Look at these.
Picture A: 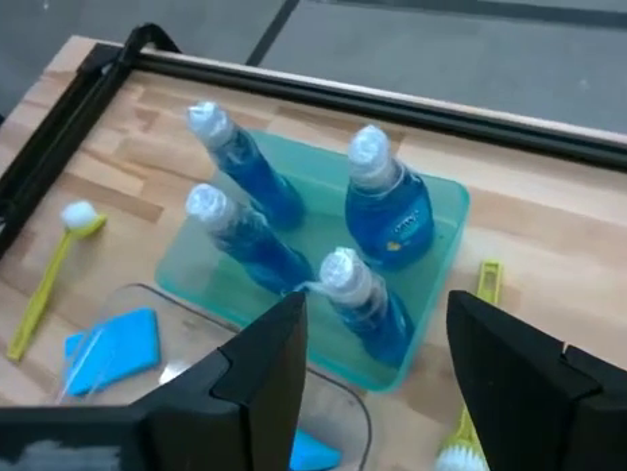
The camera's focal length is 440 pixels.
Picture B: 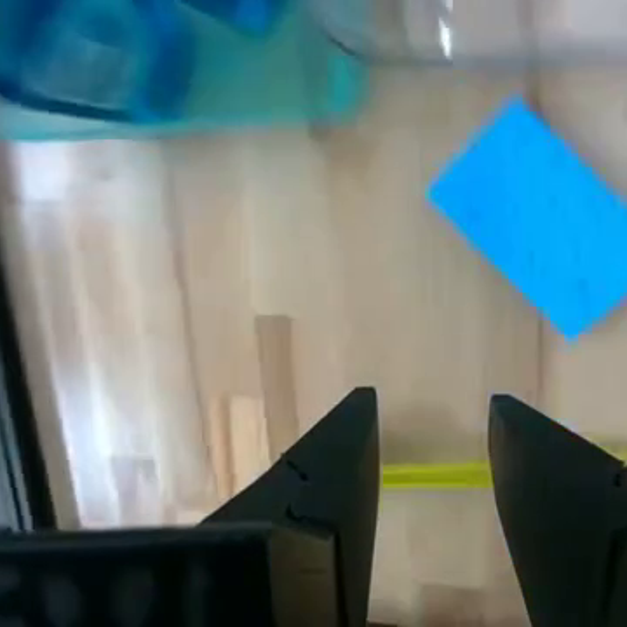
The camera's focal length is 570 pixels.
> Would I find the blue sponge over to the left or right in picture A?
Left.
